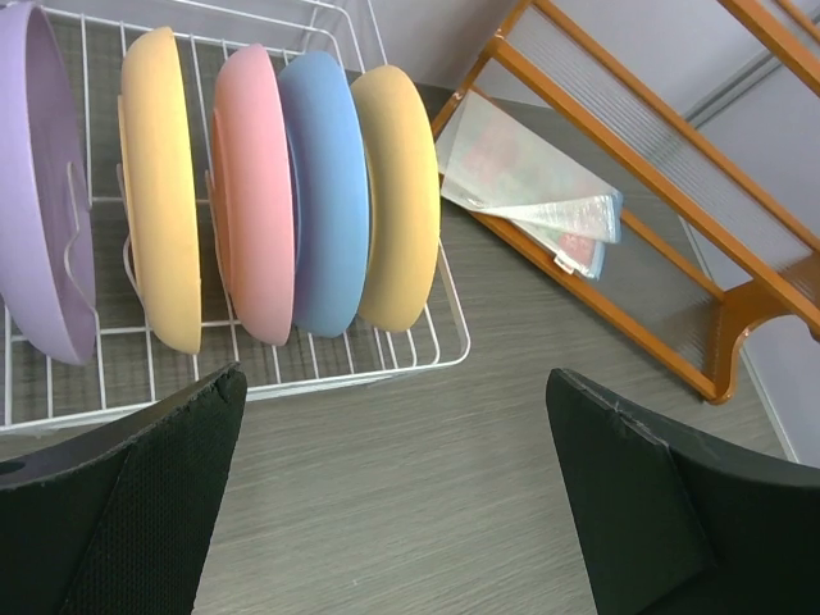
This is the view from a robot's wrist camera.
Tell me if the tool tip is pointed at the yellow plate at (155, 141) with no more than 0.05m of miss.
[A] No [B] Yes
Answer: A
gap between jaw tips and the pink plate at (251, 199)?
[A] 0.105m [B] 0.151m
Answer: B
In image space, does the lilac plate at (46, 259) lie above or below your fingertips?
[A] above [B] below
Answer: A
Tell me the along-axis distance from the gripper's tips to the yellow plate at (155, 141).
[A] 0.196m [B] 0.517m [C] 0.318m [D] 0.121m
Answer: D
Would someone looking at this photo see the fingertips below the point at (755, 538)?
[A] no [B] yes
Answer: A
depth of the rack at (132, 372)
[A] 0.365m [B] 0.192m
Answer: A
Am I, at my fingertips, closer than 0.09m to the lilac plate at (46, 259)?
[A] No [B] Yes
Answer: A
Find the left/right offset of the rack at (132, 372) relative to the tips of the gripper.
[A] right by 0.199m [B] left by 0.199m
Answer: B
